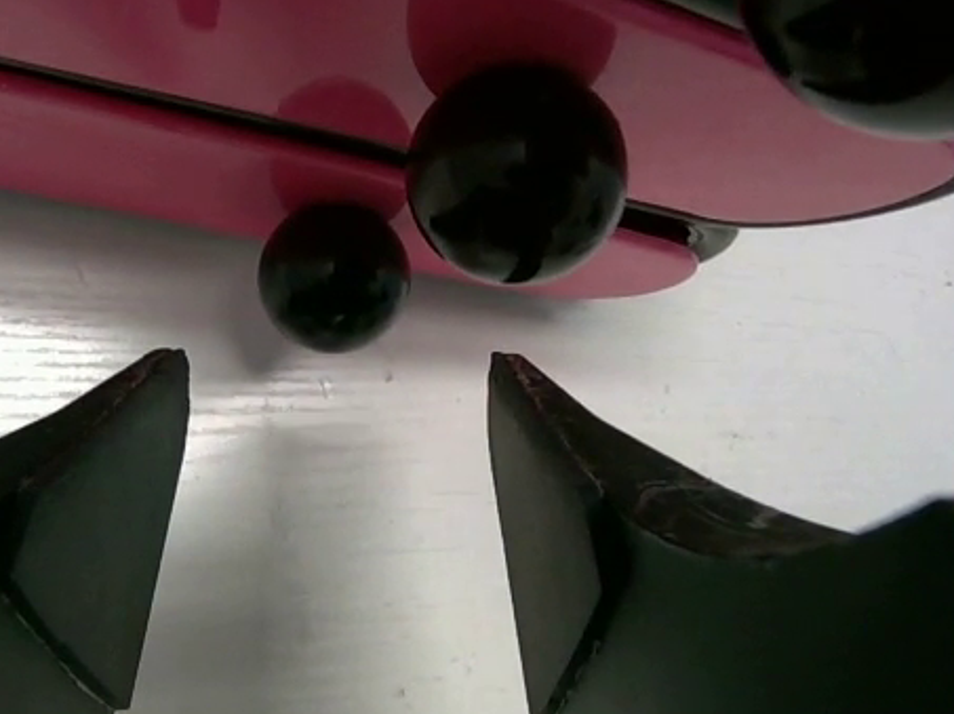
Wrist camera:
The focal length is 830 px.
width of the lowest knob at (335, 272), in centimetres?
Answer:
2.8 cm, roughly.
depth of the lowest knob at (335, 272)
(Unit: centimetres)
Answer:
It's 14.9 cm away.
